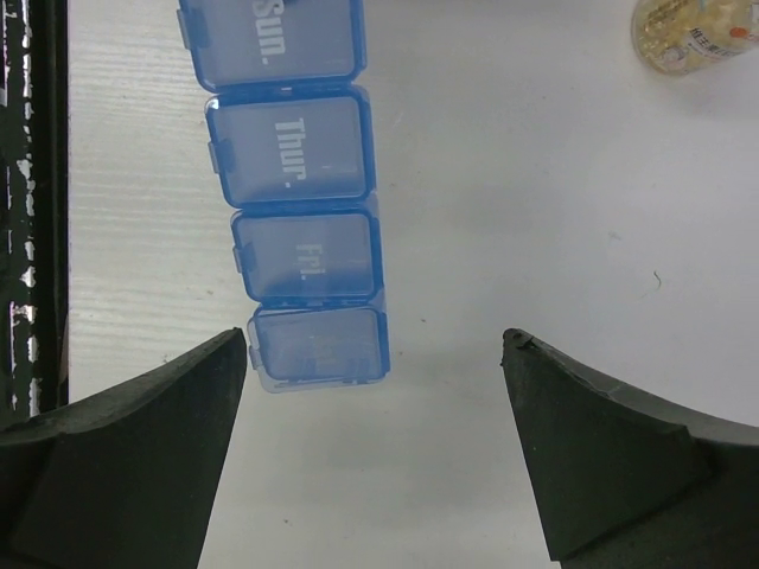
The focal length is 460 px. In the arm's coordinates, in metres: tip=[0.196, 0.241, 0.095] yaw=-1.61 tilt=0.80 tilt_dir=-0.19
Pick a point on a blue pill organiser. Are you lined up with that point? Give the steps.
Blue pill organiser: pixel (243, 42)
Spot straight below the gripper: (373, 338)
Gap right in the image ≈ -0.036 m
Gap up in the image ≈ 0.076 m
Image right, in the arm's axes = (cos(yaw), sin(yaw)) = (cos(-1.61), sin(-1.61)) = (-0.039, -0.999)
Image up, in the arm's axes = (-sin(yaw), cos(yaw)) = (0.999, -0.039)
Move = gap right * image right + gap up * image up = -0.036 * (-0.039, -0.999) + 0.076 * (0.999, -0.039) = (0.077, 0.033) m
Goal = tip + move = (0.196, 0.241) + (0.077, 0.033) = (0.273, 0.274) m
Distance to move = sqrt(0.077^2 + 0.033^2) = 0.084 m
Lined up (within 0.02 m)? 0.084 >= 0.02, so no
